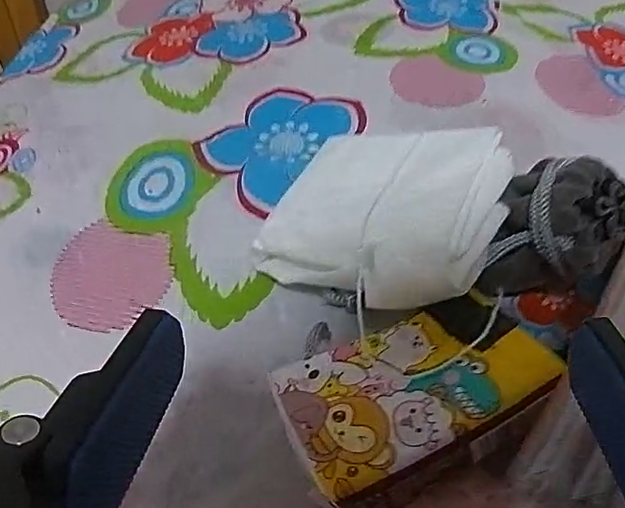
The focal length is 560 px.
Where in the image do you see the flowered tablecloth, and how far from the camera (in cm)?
(202, 40), 34.4 cm

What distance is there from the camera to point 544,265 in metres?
0.18

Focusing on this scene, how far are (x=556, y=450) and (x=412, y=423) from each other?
38 millimetres

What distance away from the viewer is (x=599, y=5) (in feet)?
1.14

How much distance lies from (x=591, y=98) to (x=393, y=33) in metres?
0.13

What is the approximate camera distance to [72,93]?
316 mm

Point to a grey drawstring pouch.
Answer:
[568,213]

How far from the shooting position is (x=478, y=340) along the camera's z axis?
0.16 m

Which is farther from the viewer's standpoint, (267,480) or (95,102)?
(95,102)

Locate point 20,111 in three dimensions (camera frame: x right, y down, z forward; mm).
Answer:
(-184, -81, 307)

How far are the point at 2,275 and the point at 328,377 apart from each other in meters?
0.16

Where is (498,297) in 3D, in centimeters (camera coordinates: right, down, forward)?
(6.8, 1.7, 19.8)

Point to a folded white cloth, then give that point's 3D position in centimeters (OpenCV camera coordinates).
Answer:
(395, 204), at (2.6, -1.6, 17.7)

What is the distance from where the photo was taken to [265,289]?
21.4cm

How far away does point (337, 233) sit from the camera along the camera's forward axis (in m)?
0.19

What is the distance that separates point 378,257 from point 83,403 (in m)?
0.10

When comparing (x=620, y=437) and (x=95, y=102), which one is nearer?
(x=620, y=437)

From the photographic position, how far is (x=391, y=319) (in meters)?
0.19

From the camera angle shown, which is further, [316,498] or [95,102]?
[95,102]

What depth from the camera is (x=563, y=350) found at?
181mm

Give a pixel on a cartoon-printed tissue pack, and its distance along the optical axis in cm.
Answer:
(413, 404), 14.5 cm
